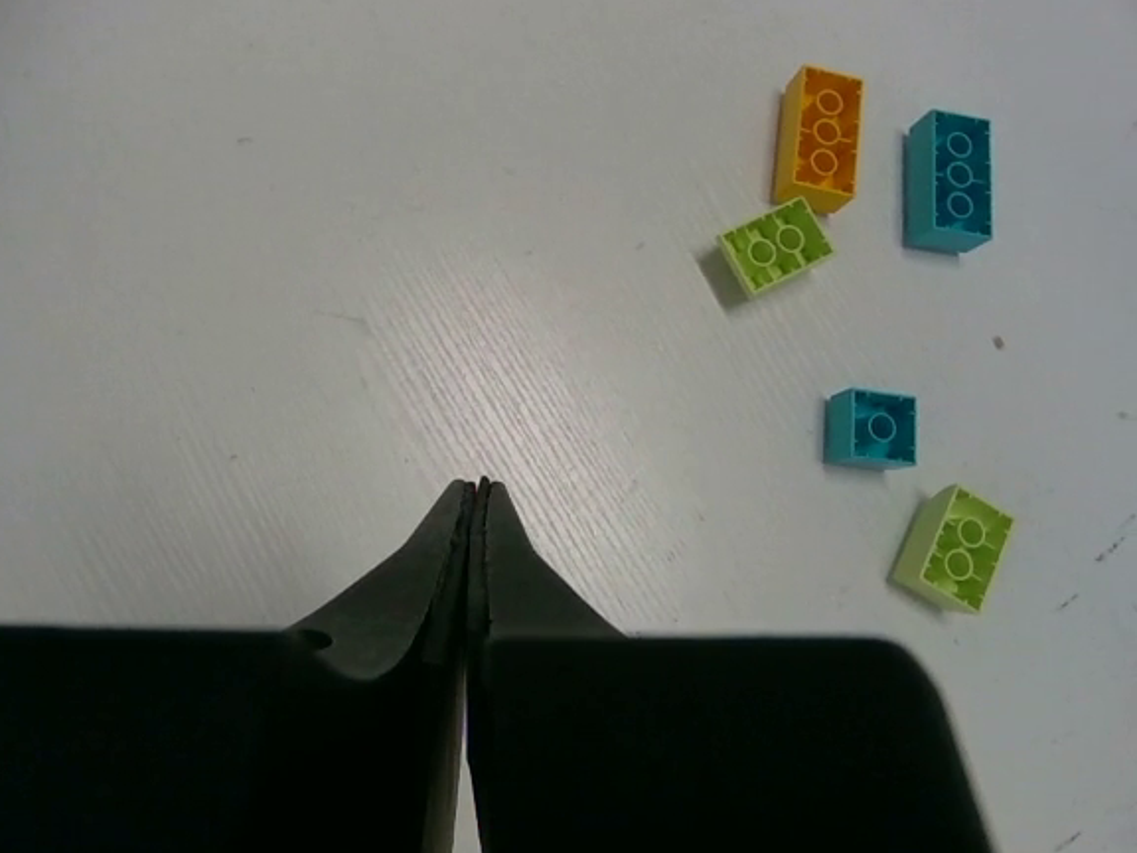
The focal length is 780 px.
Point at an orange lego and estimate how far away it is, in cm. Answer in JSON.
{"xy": [818, 137], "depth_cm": 36.4}
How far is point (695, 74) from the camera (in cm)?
38.7
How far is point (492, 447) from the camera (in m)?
0.338
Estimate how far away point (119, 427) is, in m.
0.319
